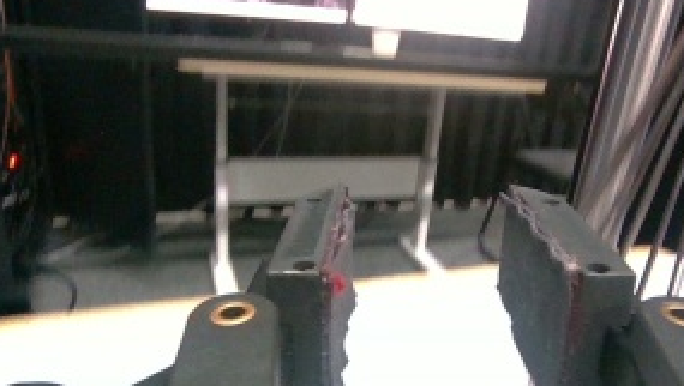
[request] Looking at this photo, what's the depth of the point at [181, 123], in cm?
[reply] 189.5 cm
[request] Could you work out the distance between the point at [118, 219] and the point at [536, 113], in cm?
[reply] 163.3 cm
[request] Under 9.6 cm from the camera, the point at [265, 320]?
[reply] Yes
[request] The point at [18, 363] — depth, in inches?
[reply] 14.5 in
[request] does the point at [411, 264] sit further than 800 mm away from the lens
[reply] Yes
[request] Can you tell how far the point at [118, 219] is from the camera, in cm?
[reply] 171.2 cm
